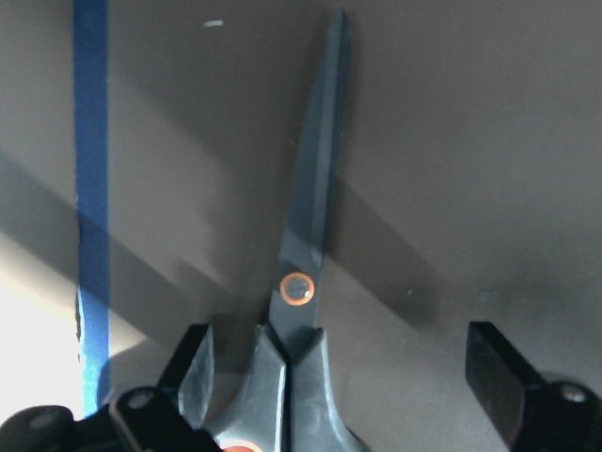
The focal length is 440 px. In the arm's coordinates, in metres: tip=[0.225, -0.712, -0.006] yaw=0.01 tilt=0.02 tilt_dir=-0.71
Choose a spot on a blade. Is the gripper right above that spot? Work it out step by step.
Blade: at (304, 237)
Going straight down, the gripper lands at: (339, 331)
Gap right in the picture ≈ -0.012 m
Gap up in the picture ≈ 0.039 m
Picture right, in the arm's axes = (cos(yaw), sin(yaw)) = (cos(0.01), sin(0.01)) = (1.000, 0.010)
Picture up, in the arm's axes = (-sin(yaw), cos(yaw)) = (-0.010, 1.000)
Move = gap right · picture right + gap up · picture up = -0.012 · (1.000, 0.010) + 0.039 · (-0.010, 1.000) = (-0.012, 0.039) m
New position = tip + move = (0.225, -0.712) + (-0.012, 0.039) = (0.213, -0.673) m
Length of the move = √((-0.012)² + 0.039²) = 0.041 m
Lined up (within 0.02 m)? 0.041 ≥ 0.02, so no
